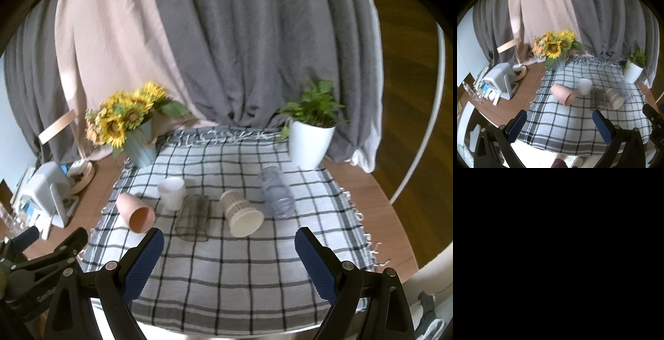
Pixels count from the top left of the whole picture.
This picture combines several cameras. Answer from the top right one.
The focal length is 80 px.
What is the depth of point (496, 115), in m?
0.335
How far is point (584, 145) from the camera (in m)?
0.226
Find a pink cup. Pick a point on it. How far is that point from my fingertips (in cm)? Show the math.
Where the fingertips would meet: at (559, 108), depth: about 13.1 cm
Pink cup: at (563, 94), depth: about 32.1 cm
Ahead = object depth - fingertip depth = 32.1 - 13.1 = 19.0 cm
Right of the fingertips: about 1.7 cm
Down from the fingertips: about -0.7 cm
Total distance = sqrt(ahead^2 + right^2 + down^2) = sqrt(19.0^2 + 1.7^2 + (-0.7)^2) = 19.1 cm
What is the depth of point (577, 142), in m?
0.240
